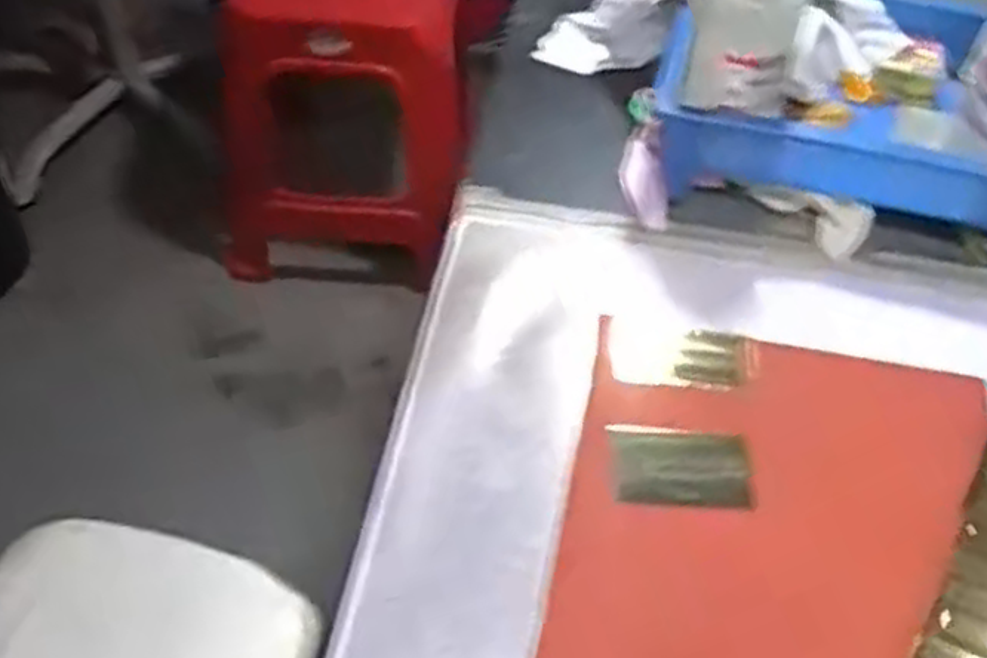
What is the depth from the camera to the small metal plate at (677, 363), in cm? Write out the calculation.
Edge pixels: (608, 354), (749, 362)
Real size across the line of sight ≈ 9.4 cm
Apparent size = √((749 - 608)² + (362 - 354)²) = 141 px
Focal length ≈ 1060 px
Depth = focal length · real size / apparent size = 1060 · 9.4 / 141 = 70.7 cm
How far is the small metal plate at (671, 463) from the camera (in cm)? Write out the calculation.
Edge pixels: (609, 464), (753, 474)
Real size across the line of sight ≈ 8.7 cm
Apparent size = √((753 - 609)² + (474 - 464)²) = 144 px
Depth = focal length · real size / apparent size = 1060 · 8.7 / 144 = 64.0 cm
